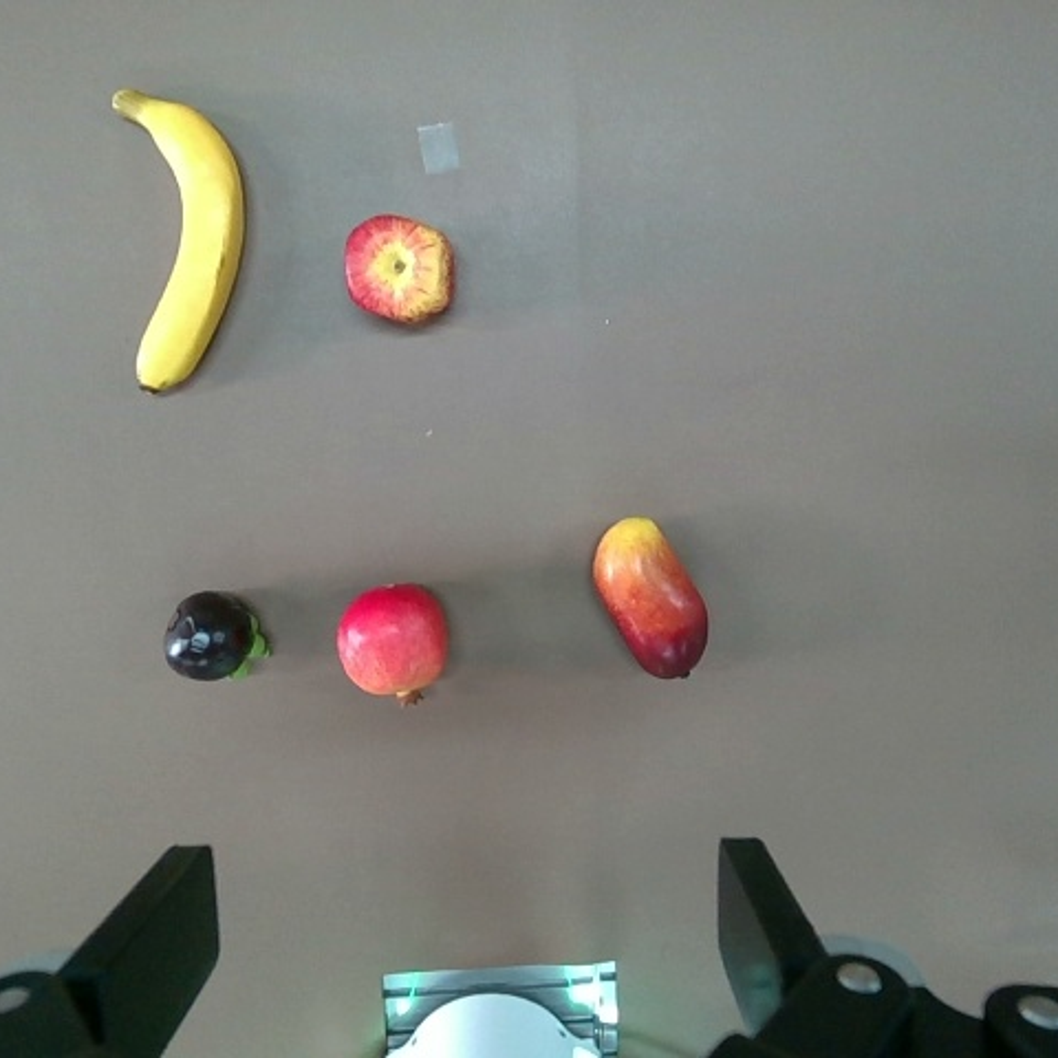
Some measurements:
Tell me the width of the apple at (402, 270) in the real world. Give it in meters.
~0.067 meters
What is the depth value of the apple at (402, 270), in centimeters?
~53.1 centimeters
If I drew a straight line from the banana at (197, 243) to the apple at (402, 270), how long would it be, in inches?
~5.5 inches
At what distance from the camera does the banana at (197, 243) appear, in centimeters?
~55.0 centimeters
